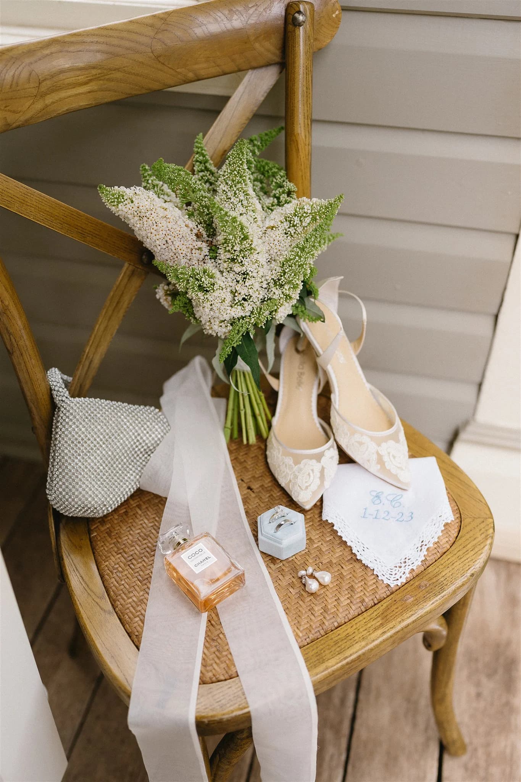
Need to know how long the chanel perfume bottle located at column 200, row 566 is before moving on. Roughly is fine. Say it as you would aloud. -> Nine centimetres
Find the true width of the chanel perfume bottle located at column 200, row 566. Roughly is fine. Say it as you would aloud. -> Six centimetres
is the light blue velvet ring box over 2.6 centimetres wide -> Yep
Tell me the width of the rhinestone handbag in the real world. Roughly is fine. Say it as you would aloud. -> Twelve centimetres
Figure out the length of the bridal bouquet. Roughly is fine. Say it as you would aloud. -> Thirty centimetres
